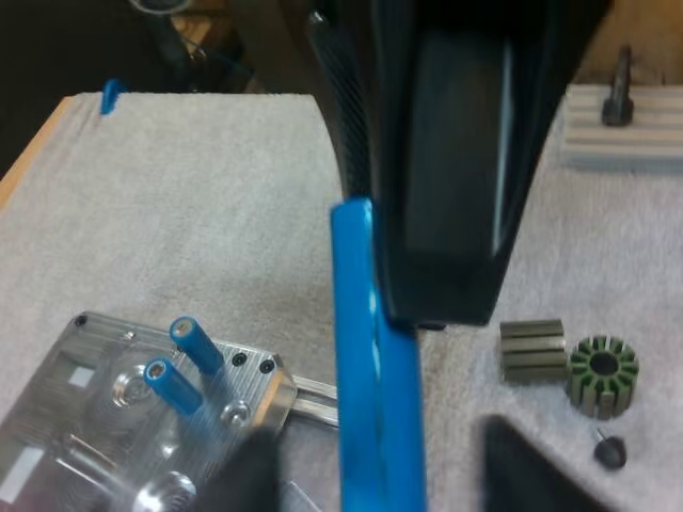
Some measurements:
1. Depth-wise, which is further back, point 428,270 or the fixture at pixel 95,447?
the fixture at pixel 95,447
